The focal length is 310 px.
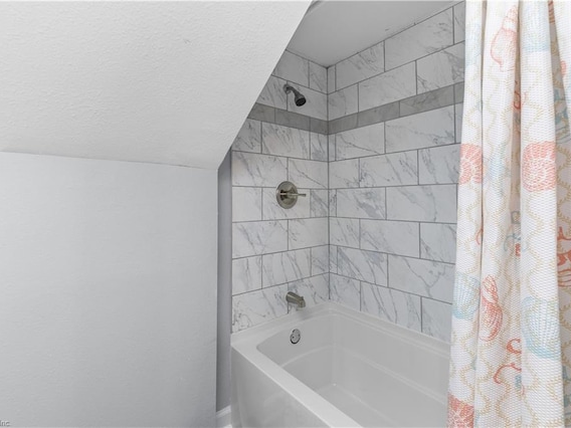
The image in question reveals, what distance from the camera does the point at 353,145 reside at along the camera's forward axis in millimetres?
1961

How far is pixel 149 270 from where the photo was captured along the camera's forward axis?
1.32 m

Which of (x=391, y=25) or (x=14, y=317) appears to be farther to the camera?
(x=391, y=25)

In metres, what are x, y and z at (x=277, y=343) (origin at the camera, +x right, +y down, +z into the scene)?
(-0.04, 0.74, 1.78)

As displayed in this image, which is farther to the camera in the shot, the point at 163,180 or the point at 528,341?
the point at 163,180

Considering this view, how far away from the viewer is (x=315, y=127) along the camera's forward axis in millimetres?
2053

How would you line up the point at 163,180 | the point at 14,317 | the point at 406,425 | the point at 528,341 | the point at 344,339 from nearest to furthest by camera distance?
the point at 528,341, the point at 14,317, the point at 163,180, the point at 406,425, the point at 344,339

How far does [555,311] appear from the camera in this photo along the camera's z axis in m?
0.63

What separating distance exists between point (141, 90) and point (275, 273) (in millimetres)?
1181

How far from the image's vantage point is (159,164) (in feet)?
4.40

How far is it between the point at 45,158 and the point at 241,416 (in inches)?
58.6

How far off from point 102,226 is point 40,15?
0.69m

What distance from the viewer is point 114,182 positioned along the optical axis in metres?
1.24

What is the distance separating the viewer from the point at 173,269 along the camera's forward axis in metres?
1.38

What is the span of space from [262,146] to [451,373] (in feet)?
4.57

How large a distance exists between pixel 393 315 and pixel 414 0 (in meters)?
1.65

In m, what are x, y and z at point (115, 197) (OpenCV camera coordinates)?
(-0.66, -0.06, 1.24)

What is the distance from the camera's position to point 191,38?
0.97 metres

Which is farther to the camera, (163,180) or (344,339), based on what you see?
(344,339)

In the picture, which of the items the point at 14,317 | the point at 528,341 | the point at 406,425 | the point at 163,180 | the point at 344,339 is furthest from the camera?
the point at 344,339

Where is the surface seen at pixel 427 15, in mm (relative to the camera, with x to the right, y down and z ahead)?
(741, -1031, 1592)

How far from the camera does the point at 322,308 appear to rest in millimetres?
2057

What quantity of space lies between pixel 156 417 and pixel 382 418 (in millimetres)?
1154
